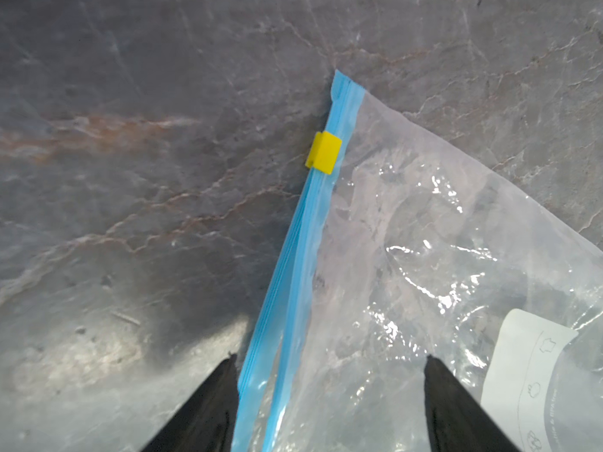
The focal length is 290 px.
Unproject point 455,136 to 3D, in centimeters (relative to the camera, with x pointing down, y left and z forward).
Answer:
(-4.2, -7.8, 13.7)

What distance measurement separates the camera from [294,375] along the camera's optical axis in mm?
136

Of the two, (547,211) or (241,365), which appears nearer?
(241,365)

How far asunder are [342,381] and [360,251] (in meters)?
0.062

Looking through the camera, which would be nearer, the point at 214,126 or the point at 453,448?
the point at 453,448

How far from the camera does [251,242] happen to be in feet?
0.386

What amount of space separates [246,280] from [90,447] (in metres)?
0.075

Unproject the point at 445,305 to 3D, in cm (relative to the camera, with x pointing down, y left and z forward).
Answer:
(4.2, -8.2, 15.8)

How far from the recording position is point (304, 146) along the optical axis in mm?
116

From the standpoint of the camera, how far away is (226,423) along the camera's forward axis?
90 millimetres

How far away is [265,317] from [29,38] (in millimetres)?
111

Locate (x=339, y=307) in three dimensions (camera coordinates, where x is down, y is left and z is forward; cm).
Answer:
(3.5, -1.9, 13.6)

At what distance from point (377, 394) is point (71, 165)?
16.1 centimetres

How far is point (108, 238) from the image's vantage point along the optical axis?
0.103 m

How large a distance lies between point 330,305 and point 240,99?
9.0 cm

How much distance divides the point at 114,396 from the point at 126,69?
10.5 cm

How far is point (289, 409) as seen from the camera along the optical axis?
0.139 meters

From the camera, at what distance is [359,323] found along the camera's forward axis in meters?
0.142

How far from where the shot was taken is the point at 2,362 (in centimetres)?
10.2

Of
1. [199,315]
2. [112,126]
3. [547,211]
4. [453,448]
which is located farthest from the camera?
[547,211]

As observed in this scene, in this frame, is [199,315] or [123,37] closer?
[123,37]

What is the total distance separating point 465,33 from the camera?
12.7 cm

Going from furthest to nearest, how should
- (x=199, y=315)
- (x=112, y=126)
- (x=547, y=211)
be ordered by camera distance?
(x=547, y=211) → (x=199, y=315) → (x=112, y=126)
